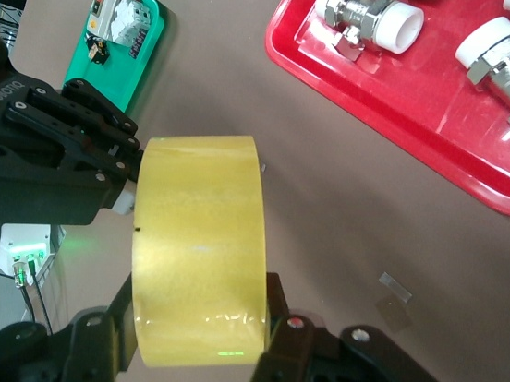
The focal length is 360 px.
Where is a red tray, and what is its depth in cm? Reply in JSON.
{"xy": [416, 96], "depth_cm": 33.8}
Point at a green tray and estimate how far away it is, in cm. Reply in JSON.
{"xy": [115, 77], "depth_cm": 72.1}
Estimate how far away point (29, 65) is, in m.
1.127
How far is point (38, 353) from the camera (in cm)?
10.4
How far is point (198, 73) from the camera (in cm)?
56.2
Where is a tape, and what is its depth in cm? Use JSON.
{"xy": [198, 248], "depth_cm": 12.7}
